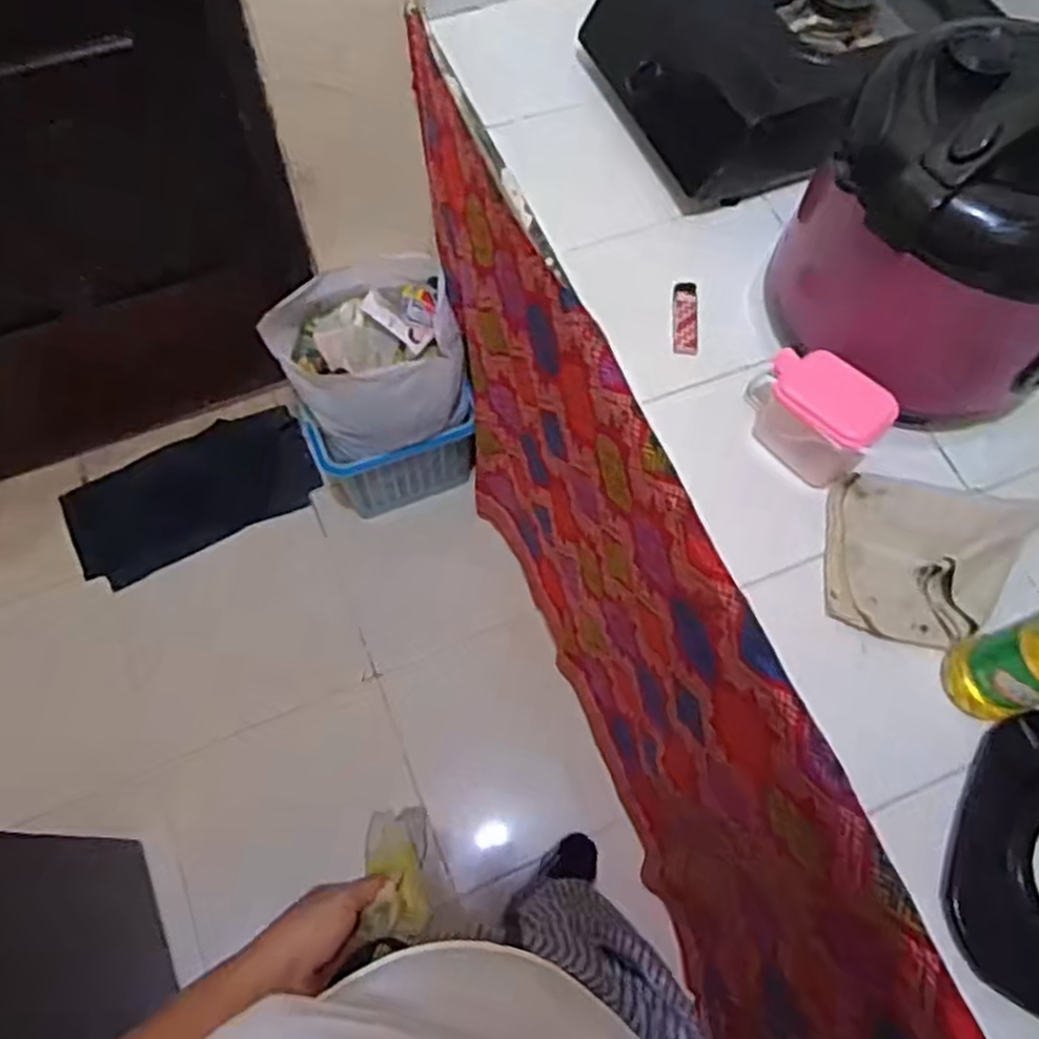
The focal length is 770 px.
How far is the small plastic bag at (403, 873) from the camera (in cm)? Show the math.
Endpoints: (403, 809), (402, 940)
Real size: about 10.3 cm
Apparent size = sqrt((403 - 402)^2 + (940 - 809)^2) = 131 px
Depth = focal length * real size / apparent size = 770 * 10.3 / 131 = 60.5 cm
